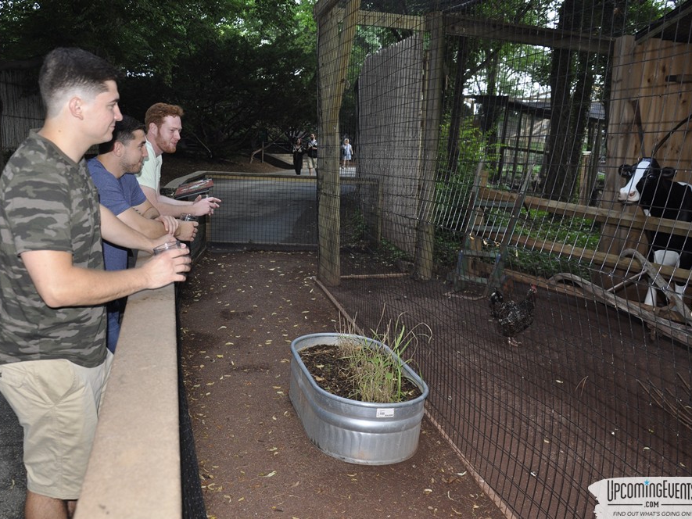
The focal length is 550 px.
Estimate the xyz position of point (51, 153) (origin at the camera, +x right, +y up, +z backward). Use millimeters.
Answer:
(-922, 332, -1699)

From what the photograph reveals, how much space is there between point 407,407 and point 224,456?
111 centimetres

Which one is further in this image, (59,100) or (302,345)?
(302,345)

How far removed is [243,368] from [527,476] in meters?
2.20

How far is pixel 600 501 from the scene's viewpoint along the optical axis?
284cm

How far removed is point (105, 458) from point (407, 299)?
4811 millimetres

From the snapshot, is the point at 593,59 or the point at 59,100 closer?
the point at 59,100

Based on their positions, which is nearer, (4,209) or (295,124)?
(4,209)

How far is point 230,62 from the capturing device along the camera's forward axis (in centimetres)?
1871

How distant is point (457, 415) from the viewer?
3.78 meters

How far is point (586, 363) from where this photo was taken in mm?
4642

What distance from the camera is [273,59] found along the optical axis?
1924 cm

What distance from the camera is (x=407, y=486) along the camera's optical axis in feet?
9.78

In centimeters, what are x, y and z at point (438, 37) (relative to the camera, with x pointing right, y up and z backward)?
(102, 245, -612)

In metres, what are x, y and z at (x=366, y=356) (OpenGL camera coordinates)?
(0.12, -0.59, -3.37)

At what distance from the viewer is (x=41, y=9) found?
41.9ft

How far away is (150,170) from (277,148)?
76.2 feet

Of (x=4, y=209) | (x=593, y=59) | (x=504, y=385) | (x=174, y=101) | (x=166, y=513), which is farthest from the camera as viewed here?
(x=174, y=101)

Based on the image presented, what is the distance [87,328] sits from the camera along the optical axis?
196 cm

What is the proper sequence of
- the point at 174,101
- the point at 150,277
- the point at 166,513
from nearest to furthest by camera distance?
the point at 166,513 → the point at 150,277 → the point at 174,101

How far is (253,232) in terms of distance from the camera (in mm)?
9207

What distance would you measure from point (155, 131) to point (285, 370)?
82.7 inches

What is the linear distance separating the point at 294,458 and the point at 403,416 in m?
0.72
